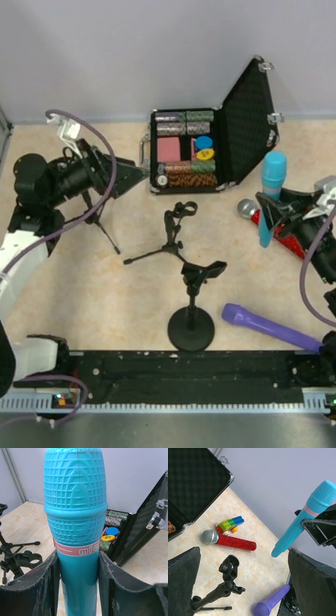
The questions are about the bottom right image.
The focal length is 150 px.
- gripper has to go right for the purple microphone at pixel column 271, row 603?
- Yes.
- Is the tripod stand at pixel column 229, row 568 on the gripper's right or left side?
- Left.
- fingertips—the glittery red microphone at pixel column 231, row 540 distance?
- 40.9 centimetres.
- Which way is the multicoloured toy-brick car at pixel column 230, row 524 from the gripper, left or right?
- Left.
